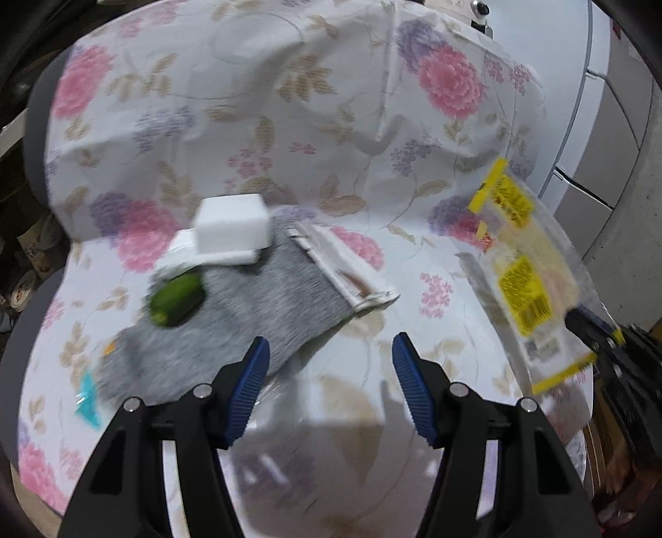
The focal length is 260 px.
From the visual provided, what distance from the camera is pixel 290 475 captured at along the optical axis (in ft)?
0.426

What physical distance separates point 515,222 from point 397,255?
0.504 ft

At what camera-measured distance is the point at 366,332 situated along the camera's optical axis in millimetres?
221

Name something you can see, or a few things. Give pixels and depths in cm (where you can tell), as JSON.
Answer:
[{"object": "floral seat cover", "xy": [248, 103], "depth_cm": 20.8}, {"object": "teal scrap", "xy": [89, 397]}, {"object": "torn white paper packet", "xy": [343, 265], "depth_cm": 24.4}, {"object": "white foam block", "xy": [232, 228], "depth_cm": 20.3}, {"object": "grey cloth", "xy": [257, 311], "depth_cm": 17.5}]

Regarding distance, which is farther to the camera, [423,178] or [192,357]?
[423,178]

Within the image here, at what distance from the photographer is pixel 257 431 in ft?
0.480

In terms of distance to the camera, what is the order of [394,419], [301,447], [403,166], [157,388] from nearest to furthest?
[157,388] → [301,447] → [394,419] → [403,166]

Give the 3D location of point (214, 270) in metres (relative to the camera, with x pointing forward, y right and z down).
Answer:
(0.206, -0.101, -0.007)

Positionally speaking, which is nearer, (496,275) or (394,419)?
(394,419)

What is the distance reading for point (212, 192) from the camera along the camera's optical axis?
264 mm

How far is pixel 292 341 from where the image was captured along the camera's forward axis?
160mm

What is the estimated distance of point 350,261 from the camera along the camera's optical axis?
259 mm

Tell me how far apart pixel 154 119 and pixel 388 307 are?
319mm

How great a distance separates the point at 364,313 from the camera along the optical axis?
0.774ft

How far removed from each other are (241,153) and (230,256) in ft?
0.409

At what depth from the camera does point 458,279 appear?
0.296 meters

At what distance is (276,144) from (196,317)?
0.199 metres

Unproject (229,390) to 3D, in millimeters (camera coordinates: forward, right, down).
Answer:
(77, -35, 38)
